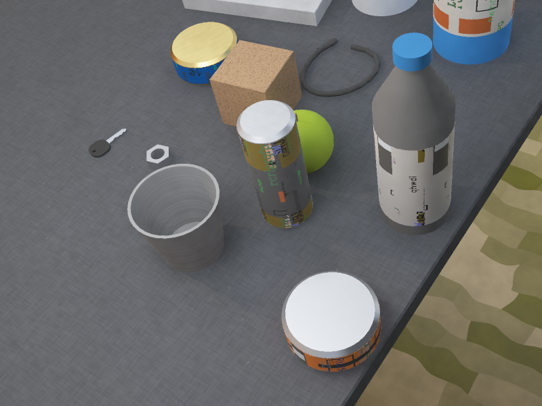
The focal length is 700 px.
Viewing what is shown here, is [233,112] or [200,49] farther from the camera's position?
[200,49]

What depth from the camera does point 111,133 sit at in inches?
32.79

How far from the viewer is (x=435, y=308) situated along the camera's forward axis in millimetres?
1332

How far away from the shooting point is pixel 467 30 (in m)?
0.765

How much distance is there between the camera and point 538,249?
1.373m

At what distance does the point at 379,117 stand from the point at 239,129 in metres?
0.124

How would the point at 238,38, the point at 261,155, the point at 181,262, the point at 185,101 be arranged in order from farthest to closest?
the point at 238,38 → the point at 185,101 → the point at 181,262 → the point at 261,155

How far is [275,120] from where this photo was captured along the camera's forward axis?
1.995 ft

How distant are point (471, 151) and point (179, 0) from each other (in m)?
0.482

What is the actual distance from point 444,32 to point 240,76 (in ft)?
0.781

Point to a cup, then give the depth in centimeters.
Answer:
(178,212), 71.0 centimeters

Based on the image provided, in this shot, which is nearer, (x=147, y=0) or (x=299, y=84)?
(x=299, y=84)

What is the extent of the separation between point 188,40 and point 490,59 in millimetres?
361

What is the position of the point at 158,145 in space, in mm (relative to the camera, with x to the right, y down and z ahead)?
(-128, -66, 788)

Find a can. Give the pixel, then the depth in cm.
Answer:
[276,162], 62.0 cm

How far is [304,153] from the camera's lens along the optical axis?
69.8 cm

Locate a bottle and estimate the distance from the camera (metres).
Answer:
(414, 140), 0.566 metres

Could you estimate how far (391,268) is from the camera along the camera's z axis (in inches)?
25.67

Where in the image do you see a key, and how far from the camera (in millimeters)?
[103, 145], 818 millimeters

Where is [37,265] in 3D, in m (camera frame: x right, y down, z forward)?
(-0.244, 0.065, 0.727)

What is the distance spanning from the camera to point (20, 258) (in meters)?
0.737
